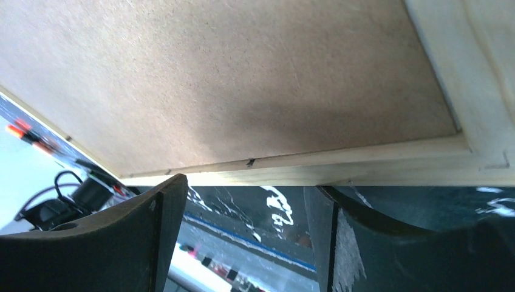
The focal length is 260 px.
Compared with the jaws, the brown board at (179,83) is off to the left.
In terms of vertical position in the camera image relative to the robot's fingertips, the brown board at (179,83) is further up.
